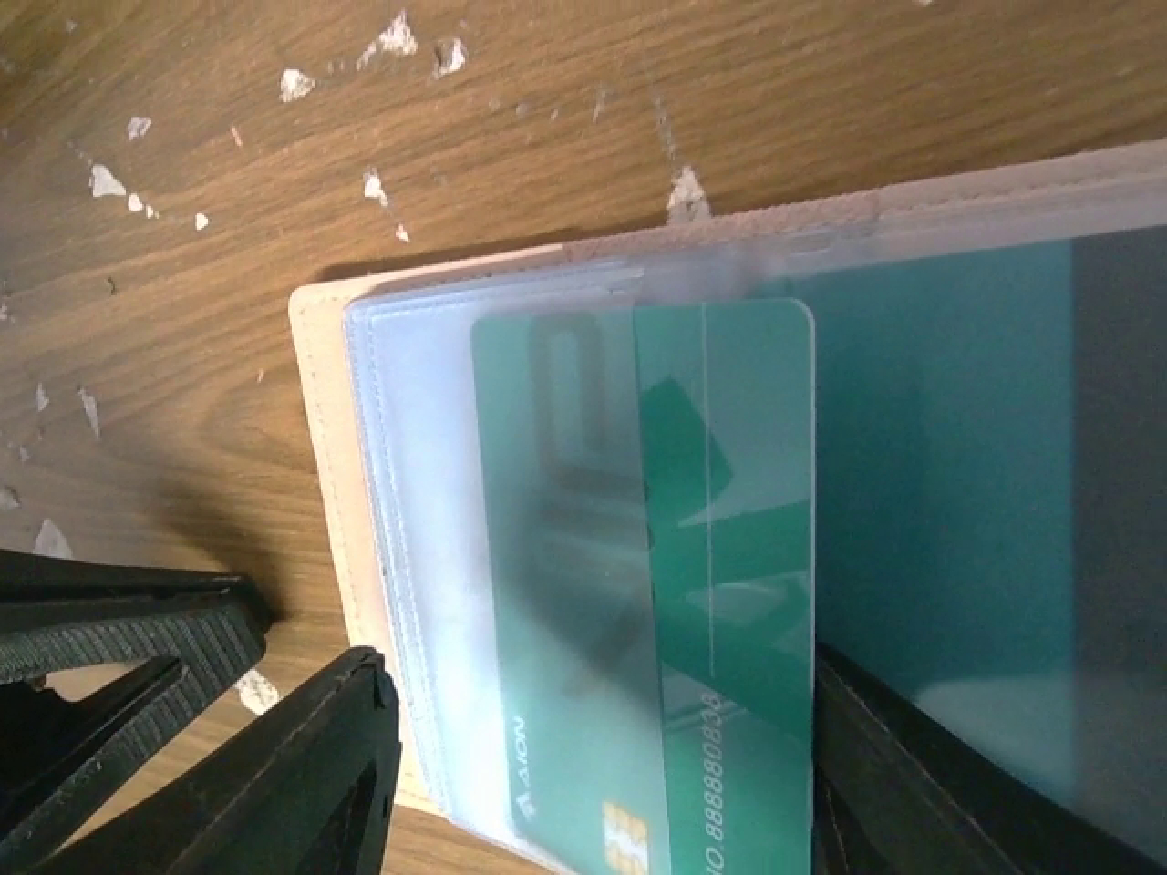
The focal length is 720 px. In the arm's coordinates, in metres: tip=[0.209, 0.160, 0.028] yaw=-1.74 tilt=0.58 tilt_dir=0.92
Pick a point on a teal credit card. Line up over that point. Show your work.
Teal credit card: at (722, 604)
Spot straight below the gripper: (599, 676)
Offset right in the picture ≈ 0.019 m
Offset up in the picture ≈ 0.015 m
Picture right, in the arm's axes = (cos(yaw), sin(yaw)) = (cos(-1.74), sin(-1.74)) = (-0.168, -0.986)
Picture up, in the arm's axes = (-sin(yaw), cos(yaw)) = (0.986, -0.168)
Move = offset right · picture right + offset up · picture up = 0.019 · (-0.168, -0.986) + 0.015 · (0.986, -0.168) = (0.012, -0.021) m
Target = tip + move = (0.209, 0.160) + (0.012, -0.021) = (0.221, 0.139) m
Distance to move = √(0.012² + (-0.021)²) = 0.024 m
Lined up to begin with (within 0.02 m)? 0.024 ≥ 0.02, so no
